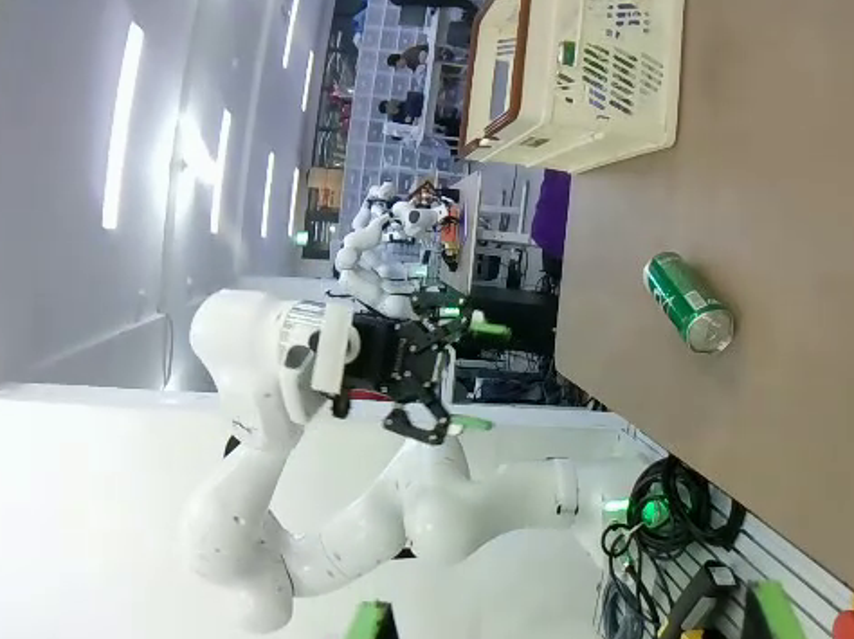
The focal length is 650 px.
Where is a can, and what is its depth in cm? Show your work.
Location: (687, 303)
Opposite edges: (670, 320), (709, 284)
Size in the image = √((709 - 670)² + (320 - 284)²) = 53 px
Actual size ≈ 5.4 cm
Depth = focal length × actual size / size in the image = 650 × 5.4 / 53 = 66.2 cm
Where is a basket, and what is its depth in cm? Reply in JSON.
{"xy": [586, 53], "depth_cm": 68.2}
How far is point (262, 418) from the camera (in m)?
0.66
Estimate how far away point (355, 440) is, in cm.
187.8
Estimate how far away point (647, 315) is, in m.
0.81
